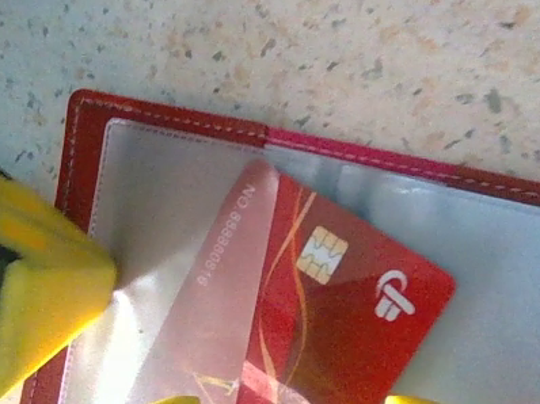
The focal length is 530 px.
Input: What depth would a depth sensor at the camera report for pixel 330,75?
Options: 227 millimeters | 126 millimeters
Output: 126 millimeters
Input: Give me the depth of pixel 346,336.
Options: 116 millimeters | 517 millimeters | 191 millimeters | 315 millimeters
Output: 116 millimeters
Input: Say which is nearer to the lens: pixel 57,294 or pixel 48,109.
Options: pixel 57,294 | pixel 48,109
Output: pixel 57,294
